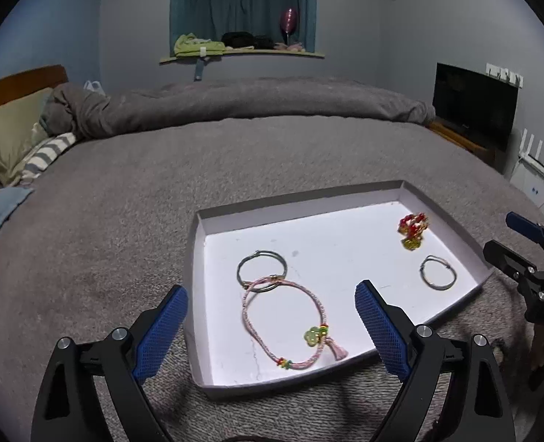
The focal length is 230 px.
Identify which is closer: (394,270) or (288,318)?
(288,318)

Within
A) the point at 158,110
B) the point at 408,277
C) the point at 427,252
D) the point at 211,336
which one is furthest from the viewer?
the point at 158,110

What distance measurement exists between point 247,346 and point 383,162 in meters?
0.448

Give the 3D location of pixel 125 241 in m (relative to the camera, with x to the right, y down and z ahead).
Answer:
(-0.188, 0.026, 0.245)

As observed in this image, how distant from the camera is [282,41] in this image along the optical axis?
2.124 metres

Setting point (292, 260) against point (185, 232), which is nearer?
point (292, 260)

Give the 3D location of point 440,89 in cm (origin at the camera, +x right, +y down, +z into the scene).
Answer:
(126.3, -99.9, 112.2)

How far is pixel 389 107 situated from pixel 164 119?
87.4 centimetres

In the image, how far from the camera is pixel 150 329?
0.071m

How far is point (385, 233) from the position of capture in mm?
253

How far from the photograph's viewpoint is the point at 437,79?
3.652 ft

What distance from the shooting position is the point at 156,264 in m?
0.219

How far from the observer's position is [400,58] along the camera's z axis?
5.055 ft

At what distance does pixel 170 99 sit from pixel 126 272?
2.278 feet

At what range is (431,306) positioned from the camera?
164mm

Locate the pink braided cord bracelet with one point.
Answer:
(283,327)

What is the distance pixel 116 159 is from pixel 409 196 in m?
0.651

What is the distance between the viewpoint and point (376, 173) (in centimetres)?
39.1
